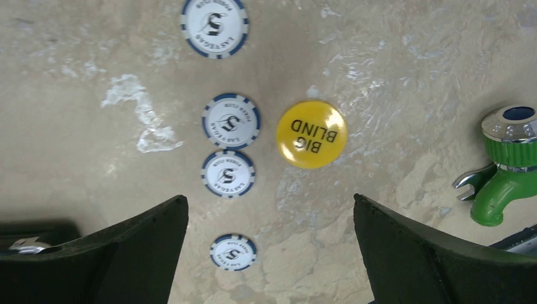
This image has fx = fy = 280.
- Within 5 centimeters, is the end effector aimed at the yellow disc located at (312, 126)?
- yes
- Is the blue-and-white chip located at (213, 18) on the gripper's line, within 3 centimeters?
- no
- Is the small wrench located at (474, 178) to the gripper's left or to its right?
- right
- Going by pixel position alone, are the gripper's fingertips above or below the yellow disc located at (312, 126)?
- below
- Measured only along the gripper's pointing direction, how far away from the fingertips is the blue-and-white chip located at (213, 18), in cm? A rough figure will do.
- approx. 9 centimeters
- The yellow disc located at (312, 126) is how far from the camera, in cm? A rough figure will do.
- approx. 19 centimeters
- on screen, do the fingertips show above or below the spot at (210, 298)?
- above
